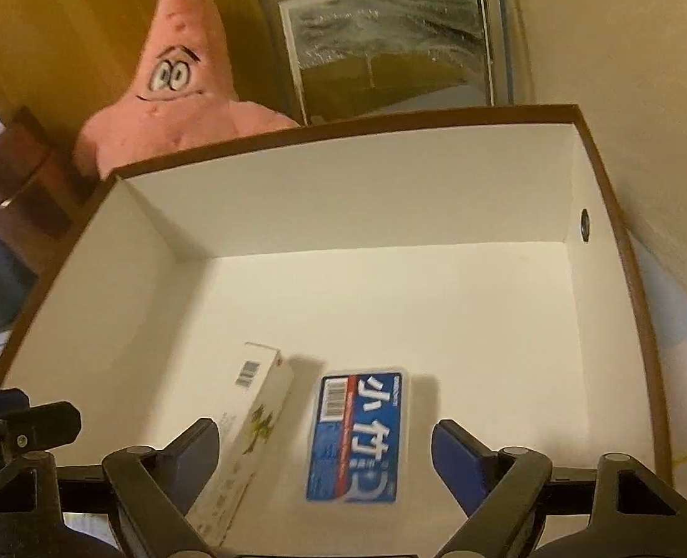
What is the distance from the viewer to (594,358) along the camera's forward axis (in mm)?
230

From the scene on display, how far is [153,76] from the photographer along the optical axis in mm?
363

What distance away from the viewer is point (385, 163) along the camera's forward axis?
29.6 centimetres

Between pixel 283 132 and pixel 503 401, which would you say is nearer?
pixel 503 401

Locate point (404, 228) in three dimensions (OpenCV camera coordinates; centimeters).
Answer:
(4.5, -3.7, 34.0)

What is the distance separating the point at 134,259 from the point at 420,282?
0.229 m

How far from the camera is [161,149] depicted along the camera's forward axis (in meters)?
0.344

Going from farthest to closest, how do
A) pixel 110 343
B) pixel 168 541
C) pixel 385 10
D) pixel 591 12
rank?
pixel 385 10, pixel 110 343, pixel 591 12, pixel 168 541

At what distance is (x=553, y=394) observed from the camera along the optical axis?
9.97 inches

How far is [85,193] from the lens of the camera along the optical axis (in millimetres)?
410

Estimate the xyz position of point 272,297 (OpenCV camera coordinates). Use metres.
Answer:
(-0.054, 0.014, 0.358)

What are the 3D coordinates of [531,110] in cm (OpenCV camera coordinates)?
(11.0, -10.0, 24.7)

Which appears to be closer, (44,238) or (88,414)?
(88,414)

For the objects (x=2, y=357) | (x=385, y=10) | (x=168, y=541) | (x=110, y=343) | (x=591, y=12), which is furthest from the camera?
(x=385, y=10)

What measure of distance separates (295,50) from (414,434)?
348 millimetres

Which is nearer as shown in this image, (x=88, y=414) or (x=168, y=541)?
(x=168, y=541)

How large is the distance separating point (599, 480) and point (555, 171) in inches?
9.43

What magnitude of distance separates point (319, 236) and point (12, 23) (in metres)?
0.377

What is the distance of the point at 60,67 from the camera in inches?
14.62

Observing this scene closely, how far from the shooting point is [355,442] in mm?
235

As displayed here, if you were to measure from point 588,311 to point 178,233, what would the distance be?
0.321 meters

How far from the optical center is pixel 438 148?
0.914 ft

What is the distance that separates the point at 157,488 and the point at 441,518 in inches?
7.68
